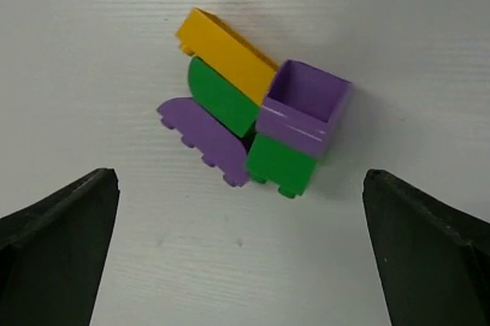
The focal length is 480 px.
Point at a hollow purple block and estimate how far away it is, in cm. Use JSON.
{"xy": [302, 104], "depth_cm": 20.6}
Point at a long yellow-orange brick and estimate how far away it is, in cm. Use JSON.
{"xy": [224, 54], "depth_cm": 24.3}
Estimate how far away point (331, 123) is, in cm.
20.3
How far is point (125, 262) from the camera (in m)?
0.306
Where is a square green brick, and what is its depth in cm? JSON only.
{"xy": [281, 163], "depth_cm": 22.1}
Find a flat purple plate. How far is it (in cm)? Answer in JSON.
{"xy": [204, 137], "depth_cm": 25.0}
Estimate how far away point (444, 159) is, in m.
0.245
